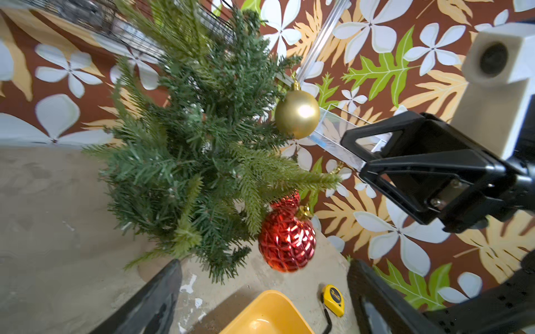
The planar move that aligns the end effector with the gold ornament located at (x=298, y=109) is 3.7 cm to the right and 4.4 cm up.
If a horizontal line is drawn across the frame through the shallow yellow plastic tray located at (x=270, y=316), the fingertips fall above it.
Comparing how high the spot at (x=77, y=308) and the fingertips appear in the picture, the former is lower.
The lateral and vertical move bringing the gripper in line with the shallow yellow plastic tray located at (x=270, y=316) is 0.8 cm to the right and 31.1 cm down.
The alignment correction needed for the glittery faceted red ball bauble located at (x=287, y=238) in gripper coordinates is 2.0 cm to the right and 5.0 cm down.
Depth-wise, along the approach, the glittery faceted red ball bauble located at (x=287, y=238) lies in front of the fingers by 6.7 cm.
